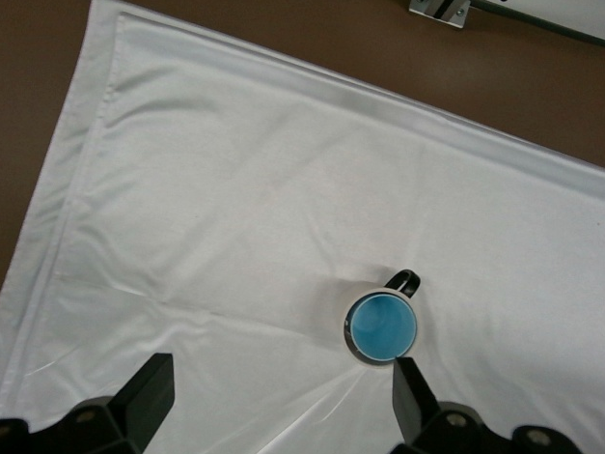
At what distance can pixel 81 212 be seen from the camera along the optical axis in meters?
0.493

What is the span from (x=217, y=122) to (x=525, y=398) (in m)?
0.572

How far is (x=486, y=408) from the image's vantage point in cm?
51.1

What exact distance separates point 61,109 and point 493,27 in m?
0.598

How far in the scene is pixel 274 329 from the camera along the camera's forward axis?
502 mm

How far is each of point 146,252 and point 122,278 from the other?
0.047m

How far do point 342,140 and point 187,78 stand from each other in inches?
8.74

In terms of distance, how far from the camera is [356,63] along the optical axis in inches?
20.10

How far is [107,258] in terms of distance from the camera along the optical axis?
49.4 centimetres

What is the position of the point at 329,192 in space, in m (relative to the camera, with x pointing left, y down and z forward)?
(-0.037, -0.046, 0.507)

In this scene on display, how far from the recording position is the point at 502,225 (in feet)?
1.688

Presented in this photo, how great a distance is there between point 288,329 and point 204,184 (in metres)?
0.225

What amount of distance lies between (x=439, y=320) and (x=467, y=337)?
0.155 feet

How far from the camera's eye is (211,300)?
1.637 ft

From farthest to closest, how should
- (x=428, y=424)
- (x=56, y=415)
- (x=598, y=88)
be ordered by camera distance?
(x=598, y=88), (x=56, y=415), (x=428, y=424)

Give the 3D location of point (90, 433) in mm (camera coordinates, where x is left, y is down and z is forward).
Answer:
(56, 54, 97)

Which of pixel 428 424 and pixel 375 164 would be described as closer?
pixel 428 424

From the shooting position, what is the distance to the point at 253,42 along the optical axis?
19.91 inches

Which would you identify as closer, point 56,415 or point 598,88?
point 56,415

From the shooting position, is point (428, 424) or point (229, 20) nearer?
point (428, 424)

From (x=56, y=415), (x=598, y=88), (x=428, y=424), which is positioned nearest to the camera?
(x=428, y=424)

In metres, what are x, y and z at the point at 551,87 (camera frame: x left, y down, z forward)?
(-0.349, -0.196, 0.517)

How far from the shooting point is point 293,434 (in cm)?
50.0
